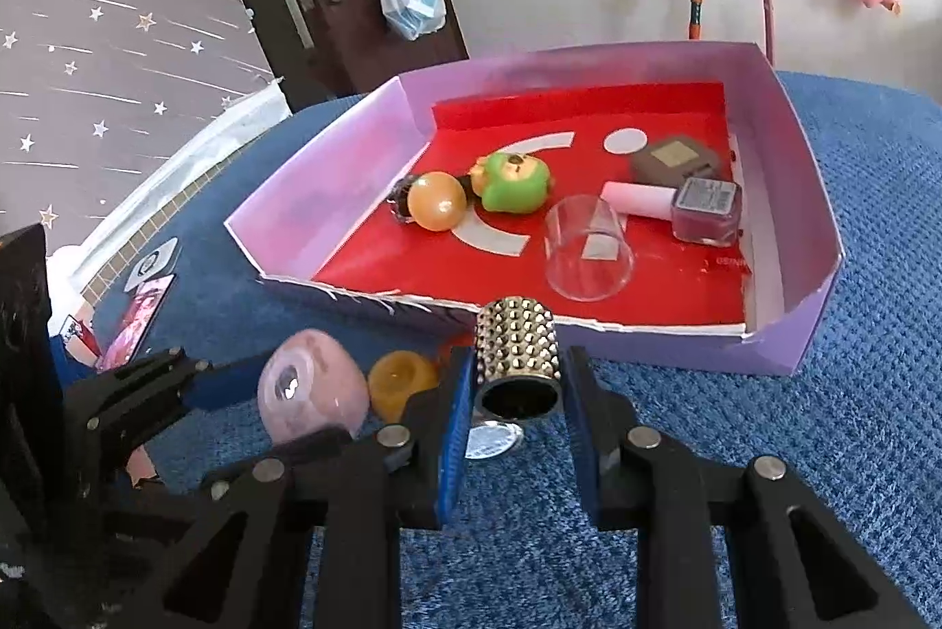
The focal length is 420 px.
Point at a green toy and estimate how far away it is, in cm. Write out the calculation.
Position in the image: (515, 182)
Endpoints: (471, 179), (550, 187)
Size in pixels = √((550 - 471)² + (187 - 179)²) = 79 px
Actual size ≈ 5.0 cm
Distance from the camera = focal length × actual size / size in pixels = 420 × 5.0 / 79 = 26.6 cm
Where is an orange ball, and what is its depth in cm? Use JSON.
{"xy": [437, 201], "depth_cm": 26.1}
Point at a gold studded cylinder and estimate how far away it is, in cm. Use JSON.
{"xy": [516, 348], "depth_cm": 11.4}
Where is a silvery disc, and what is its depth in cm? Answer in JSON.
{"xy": [490, 439], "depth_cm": 14.4}
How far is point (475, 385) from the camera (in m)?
0.11
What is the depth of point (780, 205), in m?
0.19
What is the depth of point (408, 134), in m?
0.39
